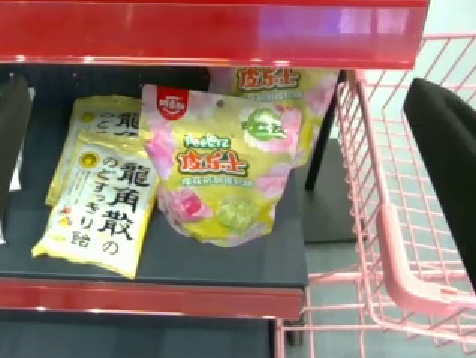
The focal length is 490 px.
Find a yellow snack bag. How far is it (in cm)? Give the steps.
Pixel: (105, 201)
Opposite edges: (84, 262), (117, 134)
Span in the image = sqrt((117 - 84)^2 + (262 - 134)^2) = 132 px
Physical span ≈ 18.2 cm
Depth = focal length * physical span / span in the image = 490 * 18.2 / 132 = 67.6 cm
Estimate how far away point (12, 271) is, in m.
0.600
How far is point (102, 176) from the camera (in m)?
0.653
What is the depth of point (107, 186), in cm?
64.4
